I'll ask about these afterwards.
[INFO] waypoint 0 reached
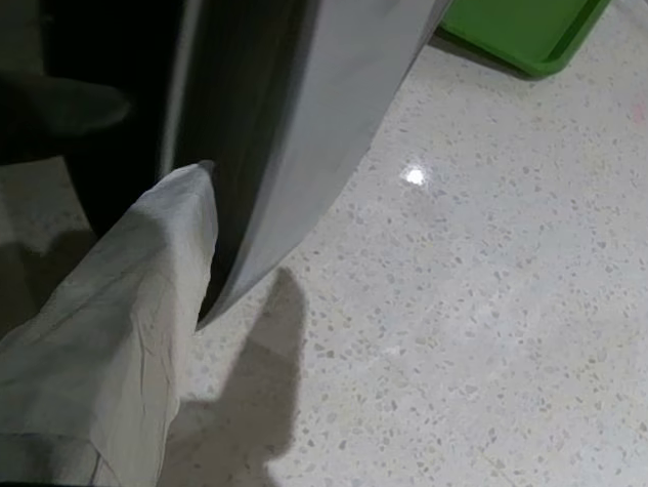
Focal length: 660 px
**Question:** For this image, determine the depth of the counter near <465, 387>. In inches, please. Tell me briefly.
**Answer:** That's 11.6 inches.

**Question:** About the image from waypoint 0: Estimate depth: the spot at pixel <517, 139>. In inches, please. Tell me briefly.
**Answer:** Around 14.7 inches.

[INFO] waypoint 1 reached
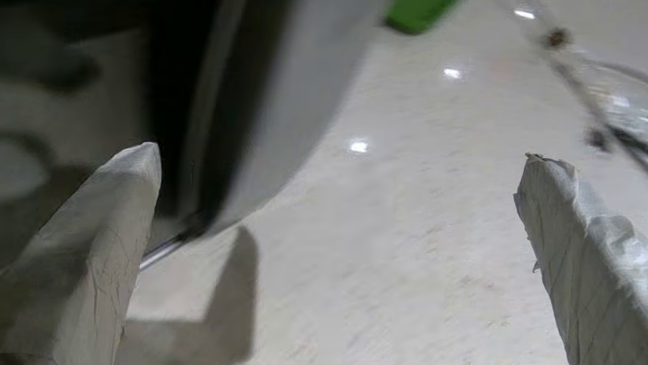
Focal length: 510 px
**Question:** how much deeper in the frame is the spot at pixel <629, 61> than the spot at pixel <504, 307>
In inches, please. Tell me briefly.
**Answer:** 6.7 inches behind.

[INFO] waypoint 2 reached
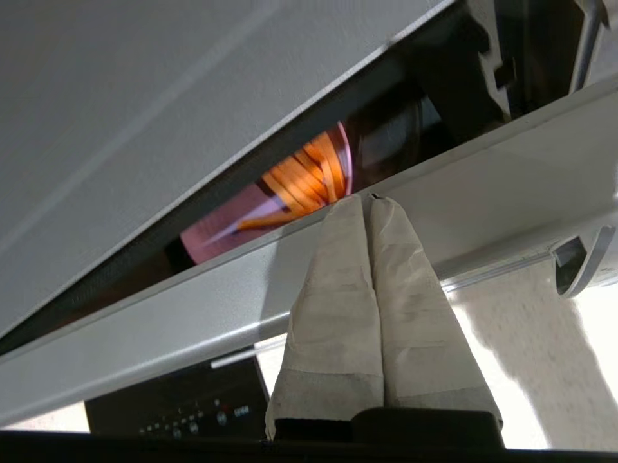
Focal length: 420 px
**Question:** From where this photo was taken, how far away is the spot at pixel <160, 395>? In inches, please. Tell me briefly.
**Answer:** Looks like 20.5 inches.

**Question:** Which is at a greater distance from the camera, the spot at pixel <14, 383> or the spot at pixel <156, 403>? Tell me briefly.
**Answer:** The farther one is the spot at pixel <156, 403>.

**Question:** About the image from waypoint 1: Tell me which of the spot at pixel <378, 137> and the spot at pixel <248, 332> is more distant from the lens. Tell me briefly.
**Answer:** The farther one is the spot at pixel <378, 137>.

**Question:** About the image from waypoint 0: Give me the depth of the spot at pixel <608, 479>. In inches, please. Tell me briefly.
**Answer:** Roughly 11.5 inches from the viewpoint.

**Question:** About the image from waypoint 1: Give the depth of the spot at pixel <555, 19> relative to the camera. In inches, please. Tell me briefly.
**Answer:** About 20.0 inches from the camera.

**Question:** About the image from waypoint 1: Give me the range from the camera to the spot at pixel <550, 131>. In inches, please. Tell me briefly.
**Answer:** It's about 17.4 inches away.

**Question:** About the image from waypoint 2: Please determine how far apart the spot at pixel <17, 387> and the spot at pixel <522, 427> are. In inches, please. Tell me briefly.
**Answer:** It comes to 14.5 inches.

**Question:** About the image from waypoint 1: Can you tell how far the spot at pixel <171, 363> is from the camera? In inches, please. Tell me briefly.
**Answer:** Close to 10.2 inches.

